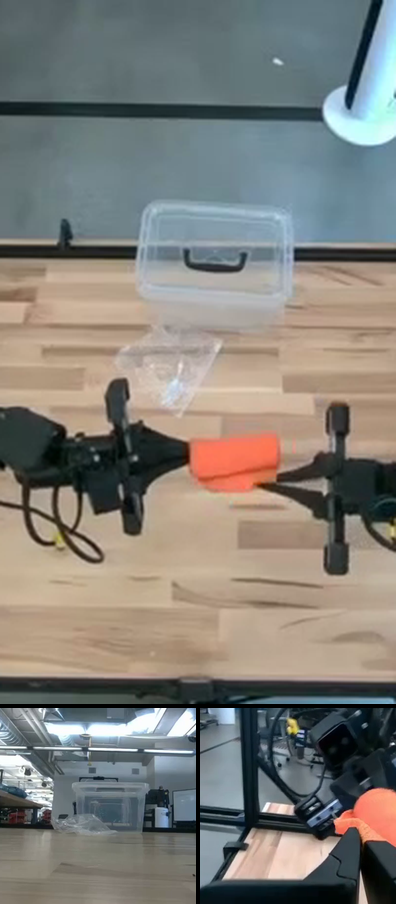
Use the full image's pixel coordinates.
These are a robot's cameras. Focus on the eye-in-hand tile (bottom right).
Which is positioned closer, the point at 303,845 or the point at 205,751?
the point at 303,845

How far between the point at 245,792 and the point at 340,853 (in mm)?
613

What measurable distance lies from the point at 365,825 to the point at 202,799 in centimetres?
254.5

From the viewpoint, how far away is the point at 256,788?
667 millimetres

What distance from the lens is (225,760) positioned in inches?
142.02

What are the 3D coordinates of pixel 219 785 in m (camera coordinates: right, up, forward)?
(-0.928, 0.253, 2.777)

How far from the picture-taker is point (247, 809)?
0.686 m

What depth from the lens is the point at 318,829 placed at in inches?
10.63

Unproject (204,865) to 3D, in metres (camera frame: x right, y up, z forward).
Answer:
(-0.608, -0.401, 1.554)

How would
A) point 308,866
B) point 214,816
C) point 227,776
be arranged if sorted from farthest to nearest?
point 227,776, point 214,816, point 308,866

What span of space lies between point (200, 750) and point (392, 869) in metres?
4.216

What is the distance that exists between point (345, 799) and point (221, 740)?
4.781 meters

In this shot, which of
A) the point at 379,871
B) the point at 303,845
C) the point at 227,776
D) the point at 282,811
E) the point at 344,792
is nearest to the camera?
the point at 379,871

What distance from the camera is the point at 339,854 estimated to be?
2.86 inches

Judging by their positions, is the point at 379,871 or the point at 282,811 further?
the point at 282,811

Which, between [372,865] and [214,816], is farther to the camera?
[214,816]

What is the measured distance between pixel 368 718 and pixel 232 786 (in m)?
2.634

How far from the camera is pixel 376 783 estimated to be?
8.04 inches

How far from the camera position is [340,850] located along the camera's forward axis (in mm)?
76

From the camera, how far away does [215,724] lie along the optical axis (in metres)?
5.659

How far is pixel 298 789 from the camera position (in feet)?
9.461

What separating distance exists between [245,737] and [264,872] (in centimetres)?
35.0

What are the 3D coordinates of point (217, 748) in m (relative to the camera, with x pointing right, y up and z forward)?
(-1.429, 1.041, 4.160)
